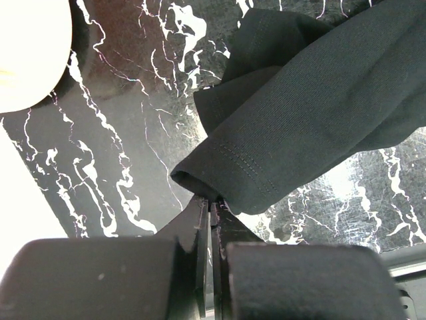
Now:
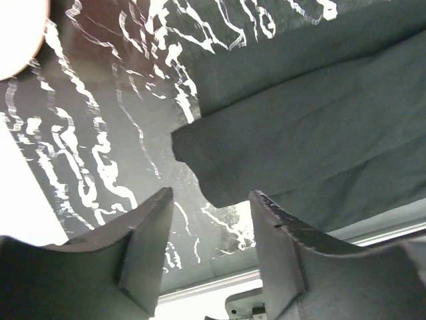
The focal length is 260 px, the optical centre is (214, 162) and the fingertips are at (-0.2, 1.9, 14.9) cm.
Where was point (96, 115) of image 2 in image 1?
[119, 150]
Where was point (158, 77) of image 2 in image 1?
[189, 117]
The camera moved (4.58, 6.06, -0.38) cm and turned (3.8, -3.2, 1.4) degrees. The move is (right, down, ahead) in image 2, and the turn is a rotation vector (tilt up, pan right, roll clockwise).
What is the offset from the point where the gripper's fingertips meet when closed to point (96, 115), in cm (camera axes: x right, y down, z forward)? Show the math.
Match in image 1: (119, 150)
Lens distortion: small
With the camera's turn undone = (119, 150) rotated by (-3.8, 3.2, -1.4) degrees = (135, 169)
Disparity in y = 169 - 115 = 54 px
Pixels from centre = 169 - 162 = 7 px
Depth = (focal length · move down - pixels from centre · move ahead) / disparity = (260 · 6.06 - 7 · (-0.38)) / 54 = (1575.6 - (-2.66)) / 54 = 1578.26 / 54 = 29.2 cm
Right of the camera = (x - centre x) · depth / focal length = (96 - 214) · 29.2 / 260 = -13.3 cm
Down from the camera = (y - centre y) · depth / focal length = (115 - 162) · 29.2 / 260 = -5.3 cm
From the fingertips = (right, down, depth) - fingertips = (-13.3, -5.3, 29.2) - (-0.2, 1.9, 14.9) = (-13.1, -7.2, 14.3) cm
Between the fingers? no
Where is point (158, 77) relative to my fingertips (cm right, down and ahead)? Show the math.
Match in image 1: (189, 117)
Lens distortion: small
With the camera's turn undone = (189, 117) rotated by (-3.8, 3.2, -1.4) degrees = (203, 135)
Disparity in y = 135 - 77 = 58 px
Pixels from centre = 135 - 162 = -27 px
Depth = (focal length · move down - pixels from centre · move ahead) / disparity = (260 · 6.06 - (-27) · (-0.38)) / 58 = (1575.6 - 10.26) / 58 = 1565.34 / 58 = 27.0 cm
Right of the camera = (x - centre x) · depth / focal length = (158 - 214) · 27.0 / 260 = -5.8 cm
Down from the camera = (y - centre y) · depth / focal length = (77 - 162) · 27.0 / 260 = -8.8 cm
From the fingertips = (right, down, depth) - fingertips = (-5.8, -8.8, 27.0) - (-0.2, 1.9, 14.9) = (-5.6, -10.7, 12.1) cm
Between the fingers? no
